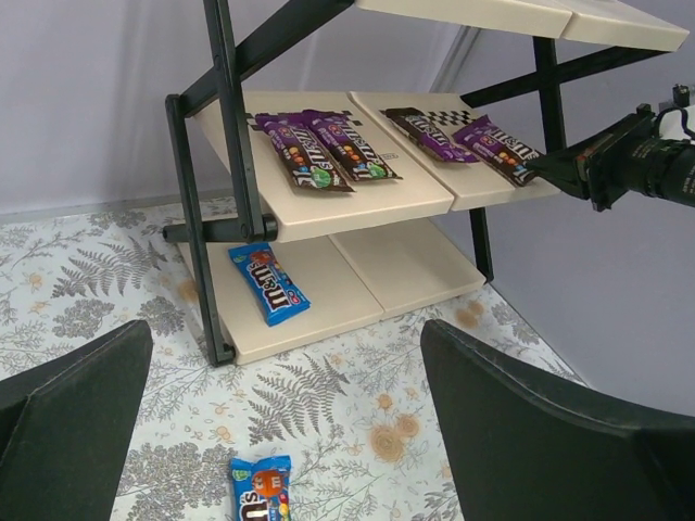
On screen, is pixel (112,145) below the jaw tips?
No.
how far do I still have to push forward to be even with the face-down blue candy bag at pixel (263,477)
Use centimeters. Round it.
Still 6 centimeters.
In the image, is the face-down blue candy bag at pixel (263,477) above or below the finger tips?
The face-down blue candy bag at pixel (263,477) appears below the finger tips in the image.
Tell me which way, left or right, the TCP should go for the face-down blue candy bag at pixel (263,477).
Left, that's it.
